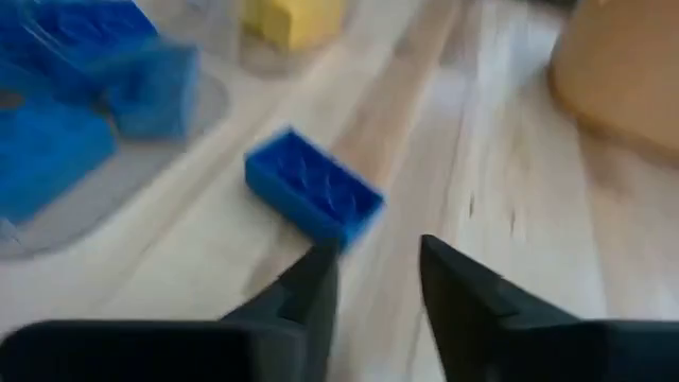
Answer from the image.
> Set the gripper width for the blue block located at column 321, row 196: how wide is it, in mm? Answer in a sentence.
The width across the blue block located at column 321, row 196 works out to 36 mm.
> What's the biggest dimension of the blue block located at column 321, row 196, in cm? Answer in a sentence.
The actual length of the blue block located at column 321, row 196 is close to 6.2 cm.
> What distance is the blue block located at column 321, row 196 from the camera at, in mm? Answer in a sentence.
From the viewpoint of this photo, the blue block located at column 321, row 196 is 156 mm away.
